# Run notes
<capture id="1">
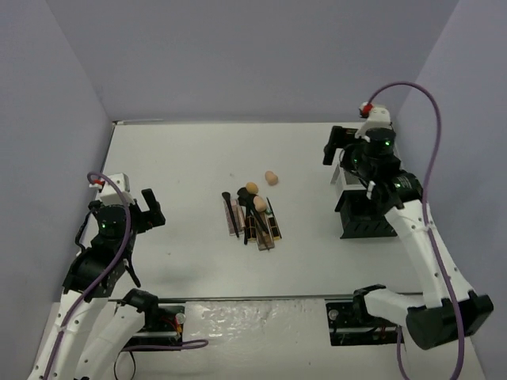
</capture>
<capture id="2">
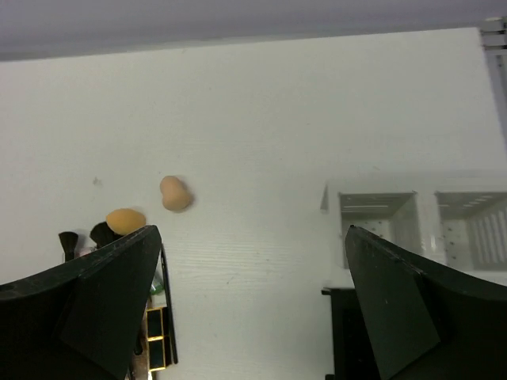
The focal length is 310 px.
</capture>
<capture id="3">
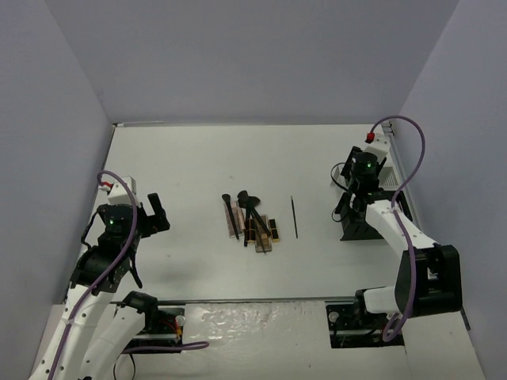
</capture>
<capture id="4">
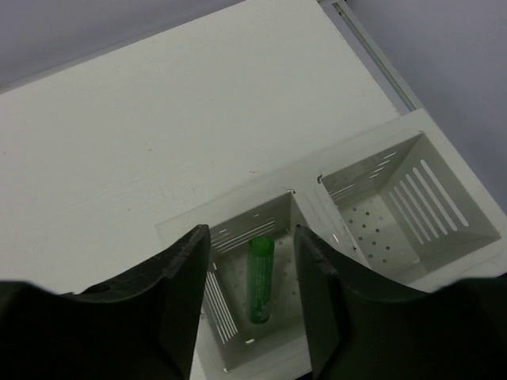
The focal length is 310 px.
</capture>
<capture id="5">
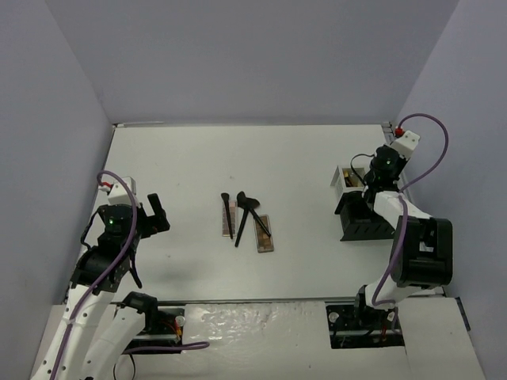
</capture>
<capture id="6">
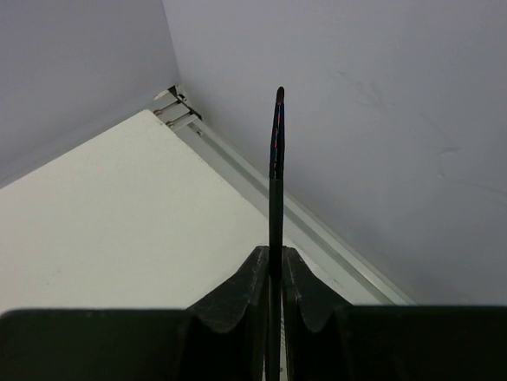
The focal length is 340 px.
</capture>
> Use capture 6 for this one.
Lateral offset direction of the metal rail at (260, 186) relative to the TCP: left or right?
Relative to the gripper, the metal rail at (260, 186) is on the left.
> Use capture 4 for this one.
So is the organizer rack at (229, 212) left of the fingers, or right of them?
Relative to the gripper, the organizer rack at (229, 212) is on the left.
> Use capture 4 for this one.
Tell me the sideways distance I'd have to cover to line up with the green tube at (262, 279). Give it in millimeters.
Measured left/right from the fingertips, the green tube at (262, 279) sits 8 millimetres right.
